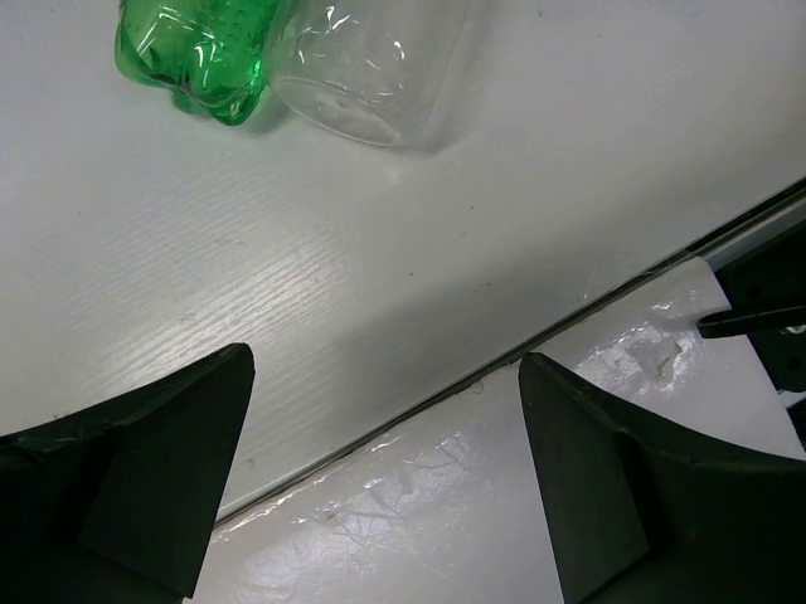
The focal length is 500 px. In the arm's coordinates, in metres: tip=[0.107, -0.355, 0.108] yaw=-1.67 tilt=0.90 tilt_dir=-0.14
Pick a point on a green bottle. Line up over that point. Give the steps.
Green bottle: pixel (199, 59)
Where the gripper would land: (380, 344)
Error right in the image: about -0.075 m
Error up in the image: about 0.116 m
Image right, in the arm's axes = (cos(yaw), sin(yaw)) = (cos(-1.67), sin(-1.67)) = (-0.099, -0.995)
Image up, in the arm's axes = (-sin(yaw), cos(yaw)) = (0.995, -0.099)
Move = error right * image right + error up * image up = -0.075 * (-0.099, -0.995) + 0.116 * (0.995, -0.099) = (0.123, 0.063) m
New position = tip + move = (0.107, -0.355) + (0.123, 0.063) = (0.230, -0.292) m
Length of the move = sqrt(0.123^2 + 0.063^2) = 0.138 m
Lined up before the move (within 0.02 m)? 0.138 >= 0.02, so no
